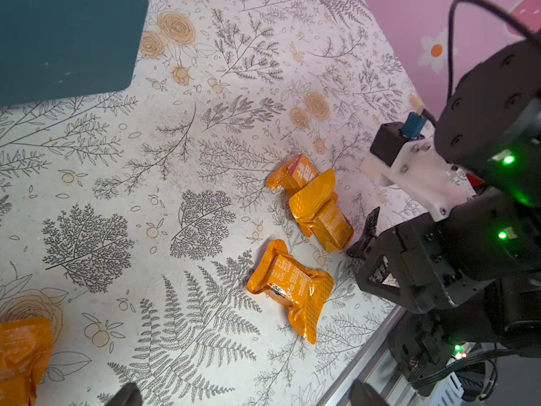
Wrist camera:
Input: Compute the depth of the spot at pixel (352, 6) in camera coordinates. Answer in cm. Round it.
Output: I'd estimate 51 centimeters.
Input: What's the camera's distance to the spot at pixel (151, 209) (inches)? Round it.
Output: It's about 9 inches away.
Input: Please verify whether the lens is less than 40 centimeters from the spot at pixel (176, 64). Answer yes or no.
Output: yes
